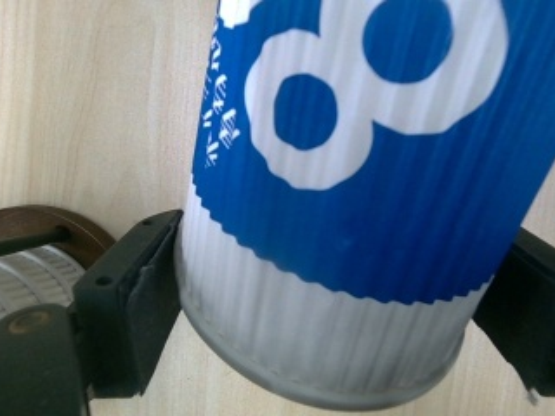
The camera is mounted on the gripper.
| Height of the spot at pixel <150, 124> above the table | 0.0 inches |
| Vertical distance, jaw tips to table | 2.9 inches |
